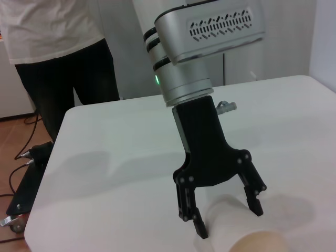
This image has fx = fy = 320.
Please compute the straight-line distance between the spot at [5, 164] and the spot at [21, 235]. Use cm. Use a full sentence.
Answer: The actual distance between the spot at [5, 164] and the spot at [21, 235] is close to 66cm.
I'd like the distance from the camera to the spot at [24, 99]. Use cm. Use a full sentence.
Answer: The z-distance from the camera to the spot at [24, 99] is 237cm.
How far does the spot at [24, 99] sit from the spot at [254, 69]? Use cm. Use a full sentence.
Answer: Taking depth into account, the spot at [254, 69] and the spot at [24, 99] are 180cm apart.
How far into the scene is the spot at [21, 235], counting from the camera? Use cm. Use a full sentence.
Answer: In this image, the depth of the spot at [21, 235] is roughly 141cm.
Please identify which of the spot at [5, 164] and the spot at [254, 69] is nearest the camera. Use a full sentence.
Answer: Of the spot at [5, 164] and the spot at [254, 69], the lower depth value goes to the spot at [254, 69].
